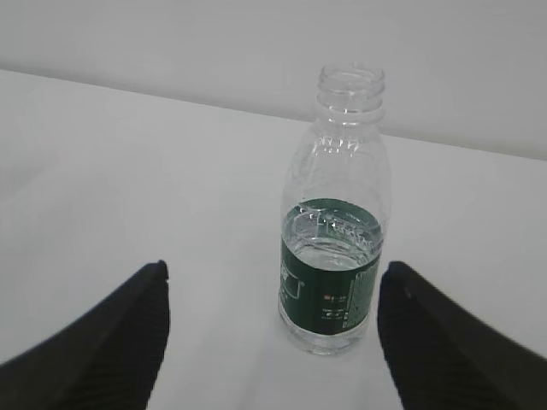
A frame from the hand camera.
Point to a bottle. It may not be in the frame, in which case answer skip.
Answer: (338, 255)
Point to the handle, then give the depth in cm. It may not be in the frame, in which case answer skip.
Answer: skip
